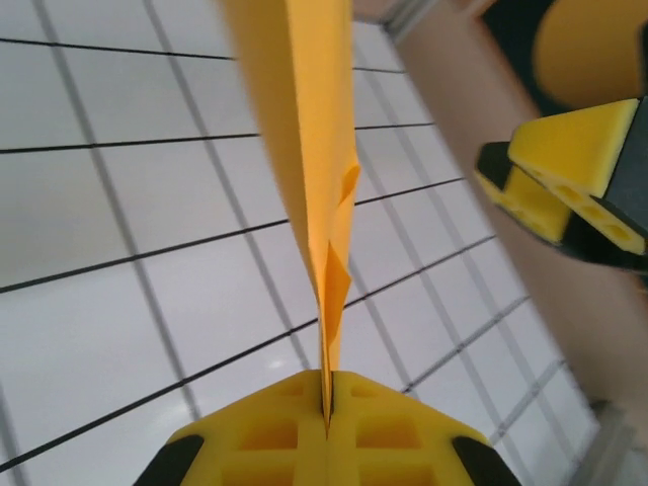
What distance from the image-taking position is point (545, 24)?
57.8 cm

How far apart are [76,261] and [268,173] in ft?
0.640

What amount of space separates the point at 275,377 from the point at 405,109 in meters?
0.455

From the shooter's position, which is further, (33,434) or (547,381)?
(547,381)

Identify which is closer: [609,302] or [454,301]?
[454,301]

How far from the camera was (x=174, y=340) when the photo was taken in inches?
11.61

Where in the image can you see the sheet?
[304, 152]

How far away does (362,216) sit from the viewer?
18.17 inches

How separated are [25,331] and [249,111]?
28.8 cm

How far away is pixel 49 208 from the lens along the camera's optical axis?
0.929ft

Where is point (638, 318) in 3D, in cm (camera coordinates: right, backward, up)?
(45.4, -56.9, -10.5)

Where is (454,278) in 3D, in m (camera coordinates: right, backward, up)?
(0.169, -0.512, -0.043)

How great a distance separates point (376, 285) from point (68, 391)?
0.944 feet

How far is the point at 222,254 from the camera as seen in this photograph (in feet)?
1.131

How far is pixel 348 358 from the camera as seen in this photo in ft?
1.224

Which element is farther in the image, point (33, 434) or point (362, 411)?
point (33, 434)

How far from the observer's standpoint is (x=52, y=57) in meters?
0.328

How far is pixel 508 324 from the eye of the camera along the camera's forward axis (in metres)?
0.539
